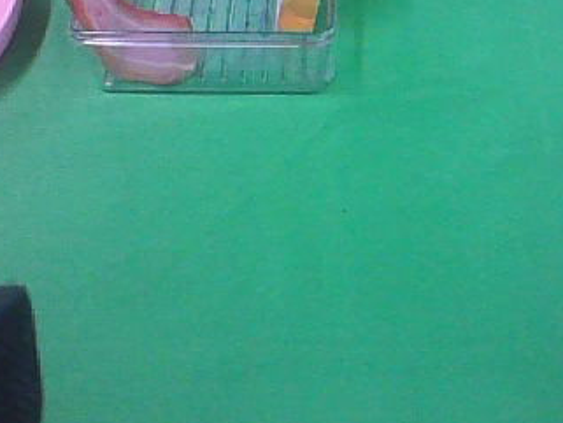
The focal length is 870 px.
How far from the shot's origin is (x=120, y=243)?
412mm

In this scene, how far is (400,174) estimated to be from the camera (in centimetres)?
42.7

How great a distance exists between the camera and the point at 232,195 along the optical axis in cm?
42.4

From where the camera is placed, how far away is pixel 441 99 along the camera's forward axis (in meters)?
0.45

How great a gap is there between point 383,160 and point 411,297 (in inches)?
2.96

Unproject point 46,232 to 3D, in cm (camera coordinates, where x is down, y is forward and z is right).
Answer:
(0.9, 41.6, -10.9)

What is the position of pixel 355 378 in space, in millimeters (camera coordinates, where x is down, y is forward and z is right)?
(68, 372, 31)

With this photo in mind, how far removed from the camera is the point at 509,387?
36.8cm

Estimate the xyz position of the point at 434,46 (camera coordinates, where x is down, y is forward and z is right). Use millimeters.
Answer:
(-91, 474, 84)

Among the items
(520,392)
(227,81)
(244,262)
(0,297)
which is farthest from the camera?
(227,81)

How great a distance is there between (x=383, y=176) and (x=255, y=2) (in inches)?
5.47

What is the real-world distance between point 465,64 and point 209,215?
0.536ft

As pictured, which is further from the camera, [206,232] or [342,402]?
[206,232]

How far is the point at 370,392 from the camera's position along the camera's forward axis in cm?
36.9

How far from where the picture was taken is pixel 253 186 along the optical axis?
426 mm

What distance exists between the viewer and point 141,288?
398 mm

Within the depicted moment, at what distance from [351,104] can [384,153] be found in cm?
3.6

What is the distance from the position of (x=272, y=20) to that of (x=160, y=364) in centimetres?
20.6

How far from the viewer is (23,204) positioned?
0.42 metres

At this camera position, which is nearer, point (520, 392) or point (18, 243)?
point (520, 392)

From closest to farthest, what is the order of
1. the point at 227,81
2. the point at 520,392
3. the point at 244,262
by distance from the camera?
1. the point at 520,392
2. the point at 244,262
3. the point at 227,81

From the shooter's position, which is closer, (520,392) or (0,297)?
(0,297)

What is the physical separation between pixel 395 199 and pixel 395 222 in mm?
13
